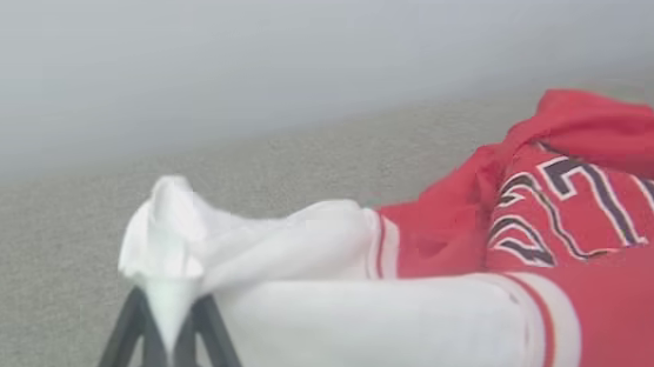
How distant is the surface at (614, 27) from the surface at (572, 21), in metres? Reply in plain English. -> Straight-line distance, the surface at (572, 21) to the surface at (614, 27): 0.062 m.
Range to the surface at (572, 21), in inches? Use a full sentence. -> Looking through the camera, the surface at (572, 21) is about 27.6 in away.
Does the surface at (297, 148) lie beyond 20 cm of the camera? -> Yes.
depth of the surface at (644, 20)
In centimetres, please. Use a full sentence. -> In this image, the depth of the surface at (644, 20) is roughly 74.4 cm.
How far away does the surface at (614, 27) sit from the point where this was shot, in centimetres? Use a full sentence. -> The surface at (614, 27) lies at roughly 73.1 cm from the camera.
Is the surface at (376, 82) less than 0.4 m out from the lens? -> No.
